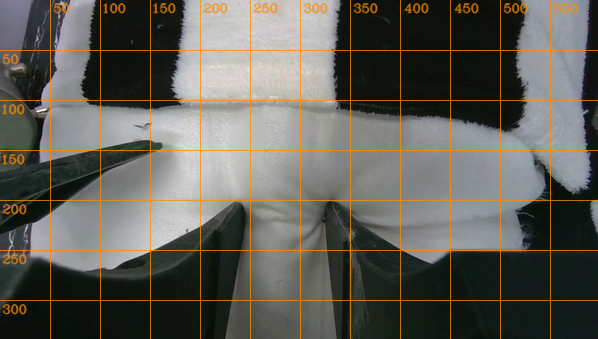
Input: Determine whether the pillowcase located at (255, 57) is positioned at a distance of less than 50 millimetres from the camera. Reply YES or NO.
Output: NO
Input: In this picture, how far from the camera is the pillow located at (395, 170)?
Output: 114 millimetres
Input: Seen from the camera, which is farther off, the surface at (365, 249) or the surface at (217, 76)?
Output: The surface at (217, 76)
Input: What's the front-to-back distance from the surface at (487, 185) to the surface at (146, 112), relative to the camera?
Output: 23 millimetres
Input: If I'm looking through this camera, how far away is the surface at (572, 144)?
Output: 121 millimetres
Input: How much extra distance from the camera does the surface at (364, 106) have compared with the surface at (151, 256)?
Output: 27 millimetres
